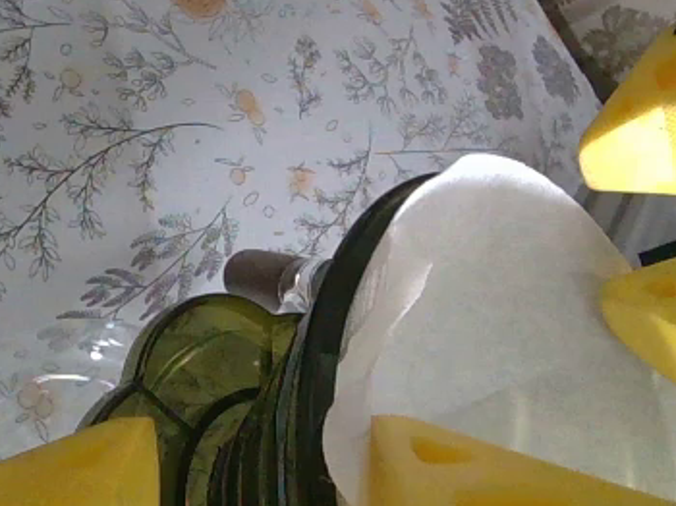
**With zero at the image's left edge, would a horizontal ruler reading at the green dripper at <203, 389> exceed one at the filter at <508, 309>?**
No

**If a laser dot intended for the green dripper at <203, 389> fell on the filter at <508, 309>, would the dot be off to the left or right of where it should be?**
Right

